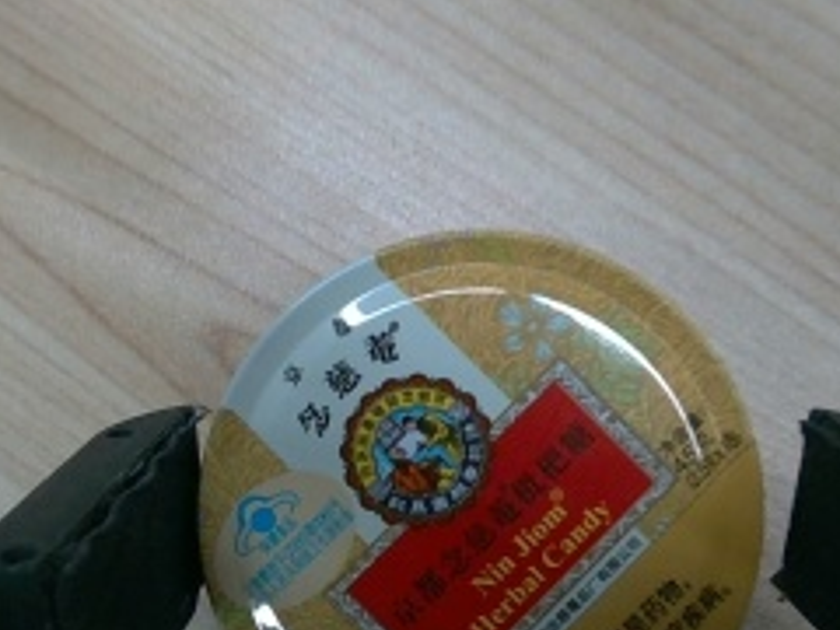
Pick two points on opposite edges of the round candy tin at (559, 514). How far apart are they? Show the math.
True span ~ 5.8 cm
Edges: (204, 514), (761, 514)
Apparent span = 761 - 204 = 557 px
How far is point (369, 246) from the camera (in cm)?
11.4
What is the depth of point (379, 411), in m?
0.083
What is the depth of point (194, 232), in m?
0.113
